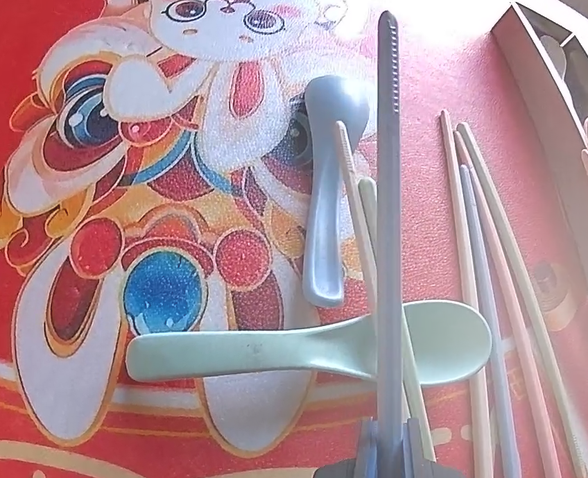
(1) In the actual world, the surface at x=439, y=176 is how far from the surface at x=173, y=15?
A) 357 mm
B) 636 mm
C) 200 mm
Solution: C
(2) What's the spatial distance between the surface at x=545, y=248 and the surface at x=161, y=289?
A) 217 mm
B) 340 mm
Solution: A
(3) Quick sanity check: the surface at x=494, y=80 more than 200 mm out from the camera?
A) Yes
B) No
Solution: A
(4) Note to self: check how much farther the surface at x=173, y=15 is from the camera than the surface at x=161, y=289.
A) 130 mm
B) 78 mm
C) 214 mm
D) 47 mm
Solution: B
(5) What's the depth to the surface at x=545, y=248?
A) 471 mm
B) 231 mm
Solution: B
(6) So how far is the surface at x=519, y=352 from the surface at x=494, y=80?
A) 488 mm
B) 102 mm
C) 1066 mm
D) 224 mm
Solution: D
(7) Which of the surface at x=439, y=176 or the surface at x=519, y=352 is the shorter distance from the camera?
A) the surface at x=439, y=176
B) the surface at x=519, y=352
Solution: B
